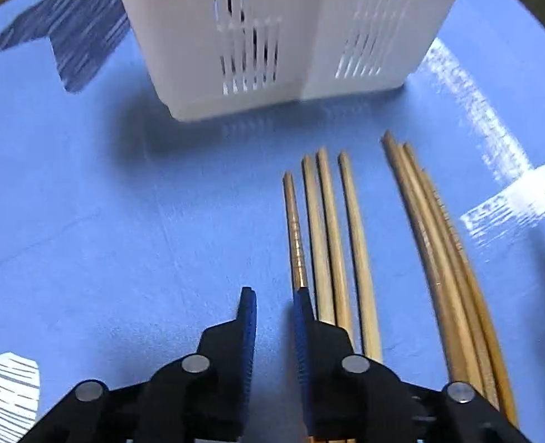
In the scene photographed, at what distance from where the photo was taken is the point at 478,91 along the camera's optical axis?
0.600 ft

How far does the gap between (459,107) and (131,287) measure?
20.3 cm

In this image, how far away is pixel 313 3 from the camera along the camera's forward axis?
4.16 inches

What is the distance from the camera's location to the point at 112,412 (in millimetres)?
66

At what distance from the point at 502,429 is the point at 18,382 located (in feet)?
0.619

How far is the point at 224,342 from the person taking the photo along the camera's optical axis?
3.55 inches

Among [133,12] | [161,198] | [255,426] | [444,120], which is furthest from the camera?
[444,120]

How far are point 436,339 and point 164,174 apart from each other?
0.147 metres

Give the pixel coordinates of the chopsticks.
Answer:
[335,241]

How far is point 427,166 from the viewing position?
0.162m

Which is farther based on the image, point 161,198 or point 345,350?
point 161,198

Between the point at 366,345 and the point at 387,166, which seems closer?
the point at 366,345

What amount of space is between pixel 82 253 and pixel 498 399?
0.692 feet

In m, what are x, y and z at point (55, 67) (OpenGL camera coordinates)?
(-0.144, 0.101, -0.178)

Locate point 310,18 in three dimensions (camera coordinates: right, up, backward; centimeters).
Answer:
(1.4, 7.7, -11.3)

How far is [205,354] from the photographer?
0.280 feet

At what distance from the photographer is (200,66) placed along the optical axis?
0.414 ft

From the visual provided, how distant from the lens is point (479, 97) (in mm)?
181
